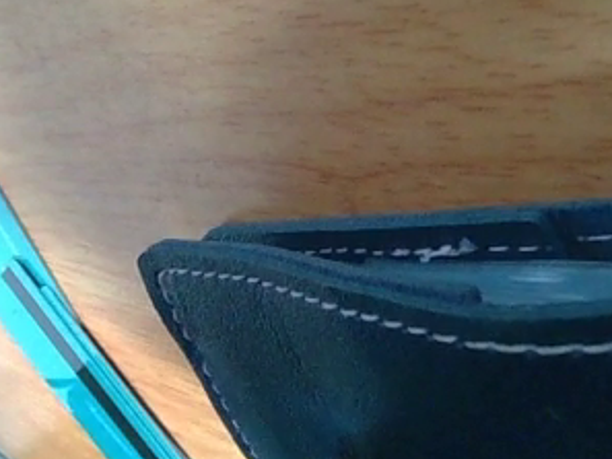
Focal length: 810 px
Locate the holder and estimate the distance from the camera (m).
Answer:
<584, 433>, 0.06 m
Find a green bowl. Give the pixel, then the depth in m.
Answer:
Green bowl not visible
